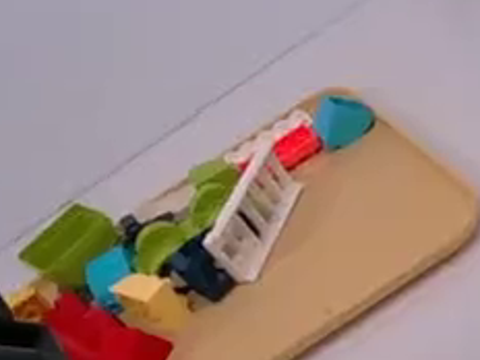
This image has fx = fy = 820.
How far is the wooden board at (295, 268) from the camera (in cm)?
52.6
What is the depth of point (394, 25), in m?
0.728
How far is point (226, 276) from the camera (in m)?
0.533
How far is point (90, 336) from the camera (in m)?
0.524
